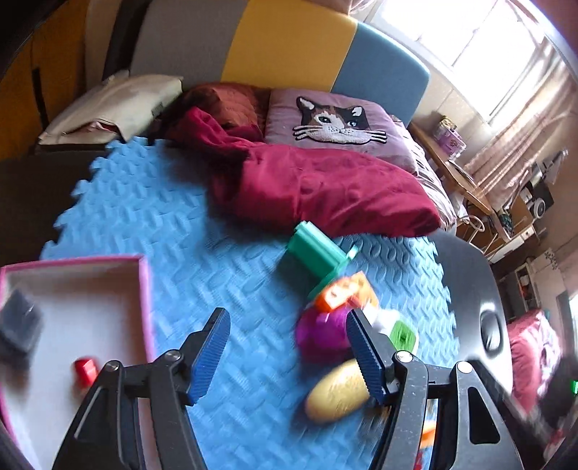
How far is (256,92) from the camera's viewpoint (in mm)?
580

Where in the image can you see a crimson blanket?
(318, 188)

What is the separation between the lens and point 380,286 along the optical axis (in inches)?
10.07

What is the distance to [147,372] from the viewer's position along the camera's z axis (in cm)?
6.3

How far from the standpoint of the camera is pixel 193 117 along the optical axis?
24.8cm

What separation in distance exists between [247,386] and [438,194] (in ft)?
1.995

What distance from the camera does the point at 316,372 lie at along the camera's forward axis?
179 millimetres

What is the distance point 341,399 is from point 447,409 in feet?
0.381

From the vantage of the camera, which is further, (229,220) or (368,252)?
(368,252)

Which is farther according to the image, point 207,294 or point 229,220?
point 229,220

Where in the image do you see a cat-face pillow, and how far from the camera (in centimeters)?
[340, 121], 52.6 centimeters

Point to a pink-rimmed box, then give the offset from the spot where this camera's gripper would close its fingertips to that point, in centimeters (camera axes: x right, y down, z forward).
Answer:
(145, 300), offset (-10.0, -0.1, 0.0)

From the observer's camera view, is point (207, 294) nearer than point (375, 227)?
Yes

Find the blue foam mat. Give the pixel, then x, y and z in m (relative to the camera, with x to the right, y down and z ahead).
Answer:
(188, 224), at (-0.100, -0.029, 0.209)

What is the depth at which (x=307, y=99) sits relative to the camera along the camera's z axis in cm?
54.7

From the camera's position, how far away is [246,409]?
145 millimetres

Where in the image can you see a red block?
(86, 371)

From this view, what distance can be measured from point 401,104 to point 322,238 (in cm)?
84.1

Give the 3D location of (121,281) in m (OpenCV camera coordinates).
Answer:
(-0.140, 0.024, 0.150)

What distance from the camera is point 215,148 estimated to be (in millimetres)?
231

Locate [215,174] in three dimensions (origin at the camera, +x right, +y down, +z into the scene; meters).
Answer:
(-0.083, -0.091, 0.238)

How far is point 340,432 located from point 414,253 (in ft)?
0.926
